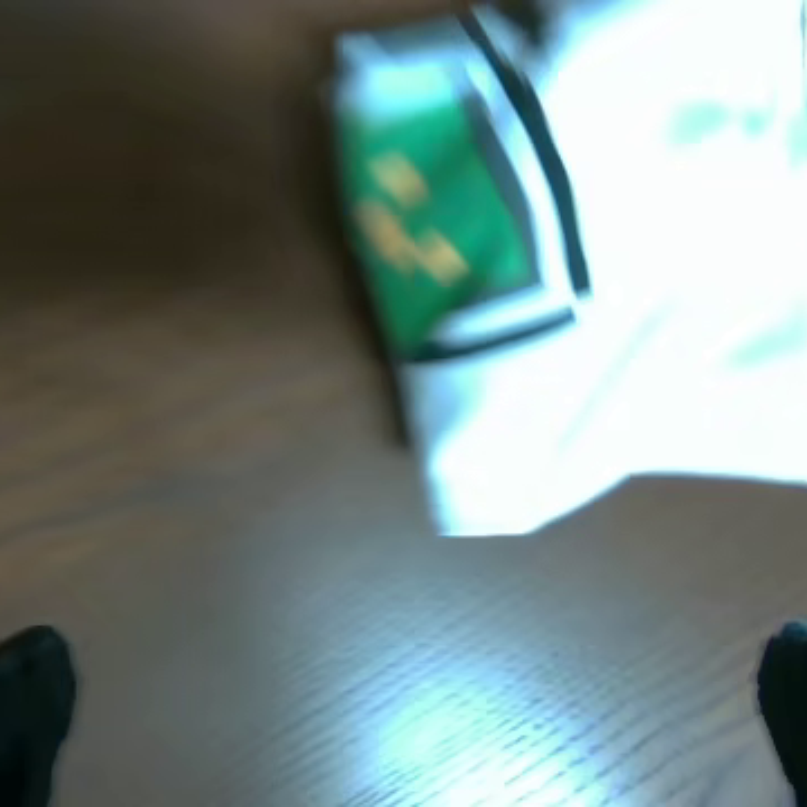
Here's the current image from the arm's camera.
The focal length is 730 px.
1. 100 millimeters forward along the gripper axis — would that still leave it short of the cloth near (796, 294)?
Yep.
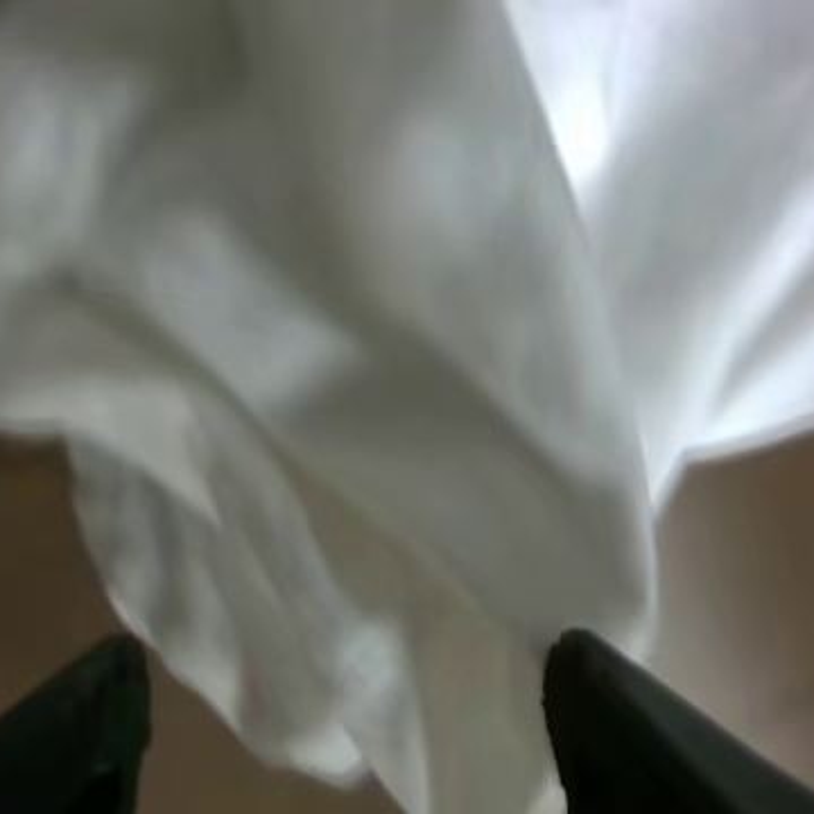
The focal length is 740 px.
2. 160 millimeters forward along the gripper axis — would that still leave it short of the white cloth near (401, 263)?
Nope.
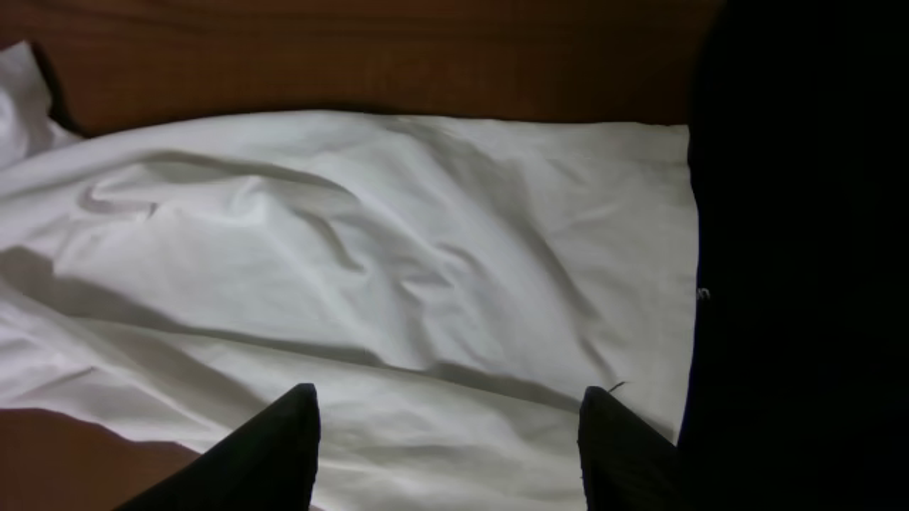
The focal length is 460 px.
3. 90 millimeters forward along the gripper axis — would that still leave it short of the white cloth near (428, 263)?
Yep.
